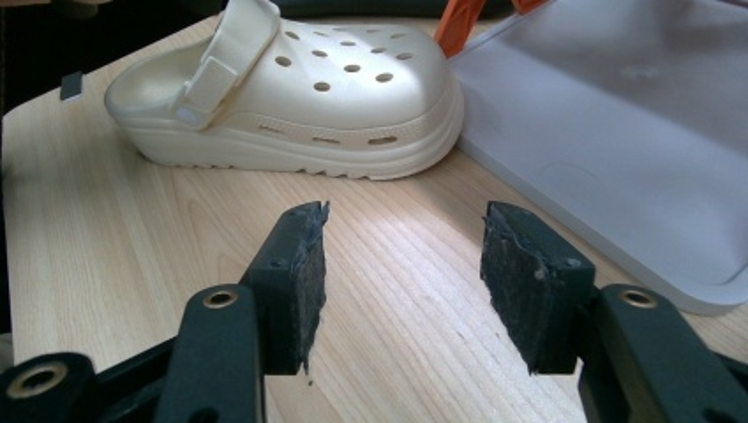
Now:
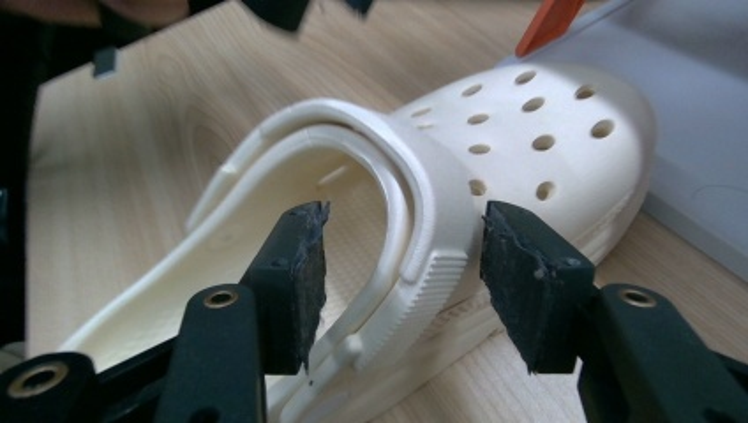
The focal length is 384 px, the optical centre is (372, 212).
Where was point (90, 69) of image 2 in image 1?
[57, 91]
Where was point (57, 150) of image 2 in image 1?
[28, 165]
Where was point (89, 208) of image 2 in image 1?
[61, 212]
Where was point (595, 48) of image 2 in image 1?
[485, 62]
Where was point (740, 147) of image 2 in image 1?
[578, 134]
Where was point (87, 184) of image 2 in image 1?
[58, 192]
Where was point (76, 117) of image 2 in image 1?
[45, 135]
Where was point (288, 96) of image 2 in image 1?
hidden
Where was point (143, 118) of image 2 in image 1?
[109, 134]
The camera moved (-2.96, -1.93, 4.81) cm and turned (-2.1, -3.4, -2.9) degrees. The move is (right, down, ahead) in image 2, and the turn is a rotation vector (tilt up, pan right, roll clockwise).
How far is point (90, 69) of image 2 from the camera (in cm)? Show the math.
In image 1: (57, 91)
Lens distortion: small
With the camera's turn undone = (57, 91) rotated by (2.1, 3.4, 2.9) degrees = (96, 66)
Shift in x = 96 − 90 = 6 px, too small to triangulate
Depth by eye ≈ 36.0 cm
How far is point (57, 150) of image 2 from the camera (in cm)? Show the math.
In image 1: (28, 165)
Lens distortion: small
With the camera's turn undone = (28, 165) rotated by (2.1, 3.4, 2.9) degrees = (68, 137)
Shift in y = 137 − 150 = -13 px
Pixels from centre = 137 − 212 = -75 px
Depth = (focal length × move down − pixels from centre × move ahead) ÷ shift = (384 × (-1.93) − (-75) × 4.81) ÷ (-13) = (-741.12 − (-360.75)) ÷ (-13) = -380.37 ÷ (-13) = 29.3 cm
